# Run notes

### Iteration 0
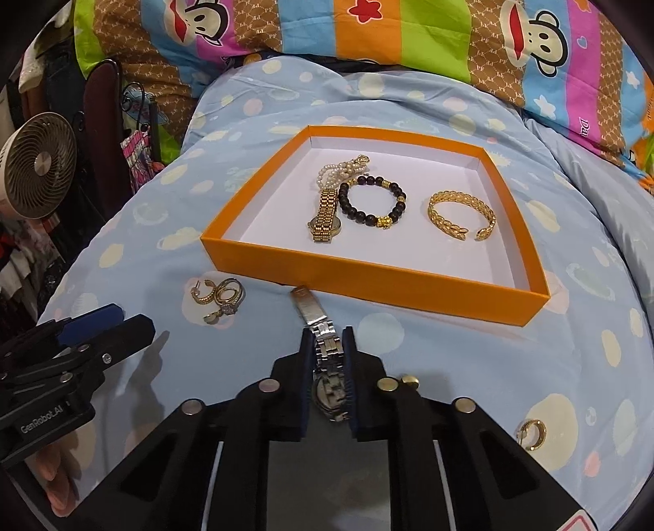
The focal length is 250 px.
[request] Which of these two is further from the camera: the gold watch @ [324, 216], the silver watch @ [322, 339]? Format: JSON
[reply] {"result": "gold watch"}

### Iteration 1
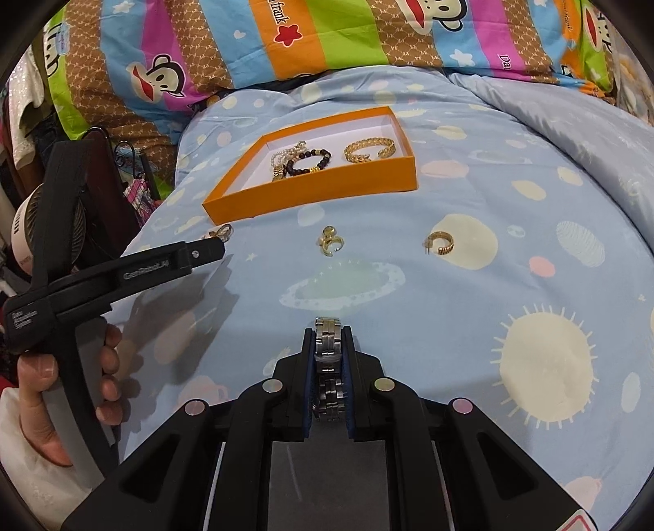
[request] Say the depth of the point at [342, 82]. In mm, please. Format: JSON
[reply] {"result_mm": 473}
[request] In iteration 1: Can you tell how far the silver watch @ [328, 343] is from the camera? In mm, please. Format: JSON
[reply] {"result_mm": 106}
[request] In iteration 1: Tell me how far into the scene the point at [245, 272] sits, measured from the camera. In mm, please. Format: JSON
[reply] {"result_mm": 188}
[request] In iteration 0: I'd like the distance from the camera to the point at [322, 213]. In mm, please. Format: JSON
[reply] {"result_mm": 186}
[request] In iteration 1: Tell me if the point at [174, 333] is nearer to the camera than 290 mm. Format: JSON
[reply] {"result": true}
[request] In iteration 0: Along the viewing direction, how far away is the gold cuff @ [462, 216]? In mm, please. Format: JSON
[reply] {"result_mm": 187}
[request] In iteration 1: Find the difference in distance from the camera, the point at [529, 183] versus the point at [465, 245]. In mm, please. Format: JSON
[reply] {"result_mm": 23}
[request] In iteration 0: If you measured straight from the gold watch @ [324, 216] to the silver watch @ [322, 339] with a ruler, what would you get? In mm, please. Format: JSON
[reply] {"result_mm": 99}
